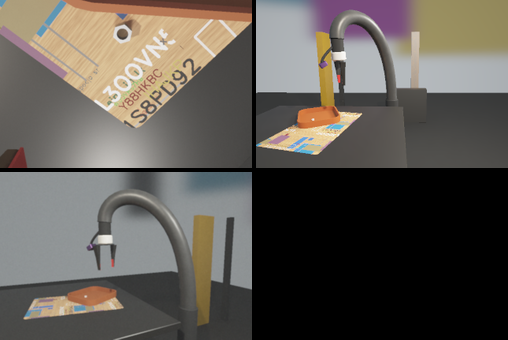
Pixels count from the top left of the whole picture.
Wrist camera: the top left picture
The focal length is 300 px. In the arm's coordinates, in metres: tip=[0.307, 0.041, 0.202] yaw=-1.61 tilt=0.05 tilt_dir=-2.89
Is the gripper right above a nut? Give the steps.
Nut: at (120, 38)
Spot straight below the gripper: (142, 34)
Offset right in the image ≈ -0.021 m
Offset up in the image ≈ -0.003 m
Image right, in the arm's axes = (cos(yaw), sin(yaw)) = (cos(-1.61), sin(-1.61)) = (-0.039, -0.999)
Image up, in the arm's axes = (-sin(yaw), cos(yaw)) = (0.999, -0.039)
Move = offset right · image right + offset up · image up = -0.021 · (-0.039, -0.999) + (-0.003) · (0.999, -0.039) = (-0.002, 0.021) m
Target = tip + move = (0.307, 0.041) + (-0.002, 0.021) = (0.305, 0.062) m
Distance to move = √((-0.002)² + 0.021²) = 0.021 m
Lined up (within 0.02 m)? 0.021 ≥ 0.02, so no
